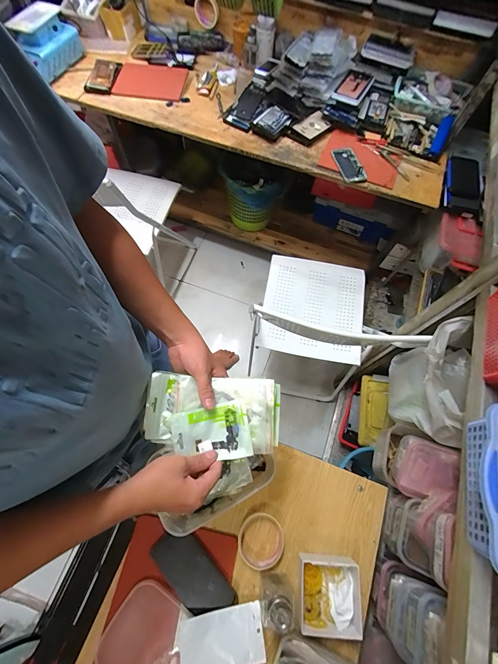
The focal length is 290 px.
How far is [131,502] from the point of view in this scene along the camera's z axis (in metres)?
0.36

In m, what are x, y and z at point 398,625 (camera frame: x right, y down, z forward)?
(0.285, 0.558, 0.551)

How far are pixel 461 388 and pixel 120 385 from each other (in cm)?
71.8

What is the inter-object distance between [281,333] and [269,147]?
62.1 centimetres

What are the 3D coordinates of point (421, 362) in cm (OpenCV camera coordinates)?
(39.9, 7.1, 67.2)

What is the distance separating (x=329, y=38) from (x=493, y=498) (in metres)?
1.23

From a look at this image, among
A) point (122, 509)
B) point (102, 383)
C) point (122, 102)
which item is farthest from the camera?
point (122, 102)

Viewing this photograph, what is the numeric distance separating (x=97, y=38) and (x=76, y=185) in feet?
3.81

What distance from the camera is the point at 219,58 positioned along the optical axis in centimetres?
105.7

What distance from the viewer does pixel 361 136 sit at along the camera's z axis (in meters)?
0.99

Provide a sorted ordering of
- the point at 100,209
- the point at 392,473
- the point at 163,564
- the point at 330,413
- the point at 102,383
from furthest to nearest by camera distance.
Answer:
1. the point at 330,413
2. the point at 392,473
3. the point at 163,564
4. the point at 100,209
5. the point at 102,383

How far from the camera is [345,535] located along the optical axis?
559mm

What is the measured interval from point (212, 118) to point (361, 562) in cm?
128.1

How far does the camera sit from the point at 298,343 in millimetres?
1042

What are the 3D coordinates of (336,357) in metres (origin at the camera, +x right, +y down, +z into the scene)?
(0.310, 0.091, 1.029)

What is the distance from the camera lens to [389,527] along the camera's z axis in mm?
672

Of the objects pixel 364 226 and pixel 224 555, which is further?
pixel 364 226

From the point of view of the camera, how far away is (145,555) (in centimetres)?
53.7

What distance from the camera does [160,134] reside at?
151.3 cm

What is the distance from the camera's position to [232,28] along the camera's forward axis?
1.03 m

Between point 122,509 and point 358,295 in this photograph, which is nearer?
point 122,509

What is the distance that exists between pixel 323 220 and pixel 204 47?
0.87 m

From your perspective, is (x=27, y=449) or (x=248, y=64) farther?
(x=248, y=64)
